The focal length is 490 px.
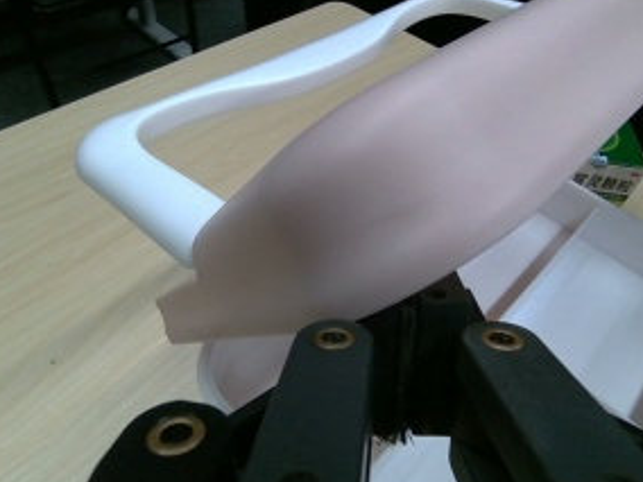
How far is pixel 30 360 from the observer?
1.050 feet

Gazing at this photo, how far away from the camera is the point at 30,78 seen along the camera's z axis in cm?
156.8

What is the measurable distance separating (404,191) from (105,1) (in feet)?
4.25

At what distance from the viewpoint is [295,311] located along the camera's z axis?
92 millimetres

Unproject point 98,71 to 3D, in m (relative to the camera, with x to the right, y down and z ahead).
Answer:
(-0.715, -0.547, 1.599)

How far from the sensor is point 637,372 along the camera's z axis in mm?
222

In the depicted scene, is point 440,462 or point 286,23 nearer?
point 440,462

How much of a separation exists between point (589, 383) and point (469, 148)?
19.0 centimetres

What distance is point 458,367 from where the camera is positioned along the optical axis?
75 mm

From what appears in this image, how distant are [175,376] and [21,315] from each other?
4.62 inches

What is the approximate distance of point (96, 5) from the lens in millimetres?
1132

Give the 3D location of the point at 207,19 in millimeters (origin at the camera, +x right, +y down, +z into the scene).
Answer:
(-440, -859, 1904)

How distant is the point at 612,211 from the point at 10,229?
415mm

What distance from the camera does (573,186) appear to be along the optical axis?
0.850ft

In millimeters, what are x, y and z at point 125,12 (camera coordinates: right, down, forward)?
(-709, -832, 1798)

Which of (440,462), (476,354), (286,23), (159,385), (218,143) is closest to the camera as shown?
(476,354)

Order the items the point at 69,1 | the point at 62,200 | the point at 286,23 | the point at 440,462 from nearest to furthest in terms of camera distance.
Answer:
the point at 440,462, the point at 62,200, the point at 286,23, the point at 69,1

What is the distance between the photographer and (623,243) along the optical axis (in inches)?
9.87

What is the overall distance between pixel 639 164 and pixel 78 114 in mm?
501

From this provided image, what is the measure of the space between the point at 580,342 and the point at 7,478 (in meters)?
0.31

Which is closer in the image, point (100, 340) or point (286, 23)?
point (100, 340)

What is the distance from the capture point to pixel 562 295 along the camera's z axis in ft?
0.81

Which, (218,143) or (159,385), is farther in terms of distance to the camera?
(218,143)
